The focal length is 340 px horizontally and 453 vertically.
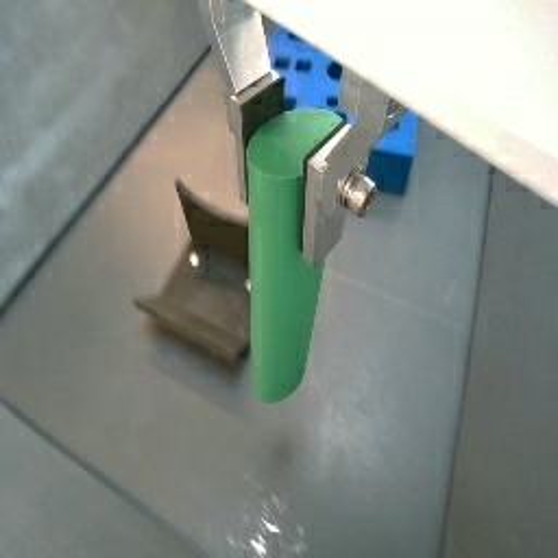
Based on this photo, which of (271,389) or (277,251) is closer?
(277,251)

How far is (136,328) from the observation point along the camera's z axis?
38.3 centimetres

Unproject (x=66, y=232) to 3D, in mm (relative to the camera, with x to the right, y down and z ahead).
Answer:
(-278, -47, 455)

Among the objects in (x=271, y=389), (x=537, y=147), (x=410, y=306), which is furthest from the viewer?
(x=410, y=306)

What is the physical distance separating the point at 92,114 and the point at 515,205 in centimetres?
56.2

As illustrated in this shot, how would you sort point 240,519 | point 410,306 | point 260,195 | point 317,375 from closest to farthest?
point 260,195 < point 240,519 < point 317,375 < point 410,306

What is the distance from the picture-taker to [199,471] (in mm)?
313

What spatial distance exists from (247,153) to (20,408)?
14.25 inches

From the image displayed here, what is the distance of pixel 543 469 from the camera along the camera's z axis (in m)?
0.243

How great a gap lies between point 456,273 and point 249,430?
26.5 cm

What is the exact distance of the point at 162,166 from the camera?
0.499 meters

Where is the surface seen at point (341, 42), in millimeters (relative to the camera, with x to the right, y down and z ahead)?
(16, -42, 79)

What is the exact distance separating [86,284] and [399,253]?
0.381m

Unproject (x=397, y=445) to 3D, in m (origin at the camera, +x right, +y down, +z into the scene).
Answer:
(0.115, 0.115, 0.311)

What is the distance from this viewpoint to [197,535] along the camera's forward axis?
29.1cm

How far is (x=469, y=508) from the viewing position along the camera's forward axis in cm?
26.6

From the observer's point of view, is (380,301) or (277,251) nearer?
(277,251)

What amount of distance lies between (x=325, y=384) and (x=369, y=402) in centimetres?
4.3

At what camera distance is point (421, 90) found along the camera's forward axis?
7.0cm

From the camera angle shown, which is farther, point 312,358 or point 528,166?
point 312,358

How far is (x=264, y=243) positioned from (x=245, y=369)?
224 mm

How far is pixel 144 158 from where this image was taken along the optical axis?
20.05 inches

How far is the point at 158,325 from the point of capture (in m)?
0.383
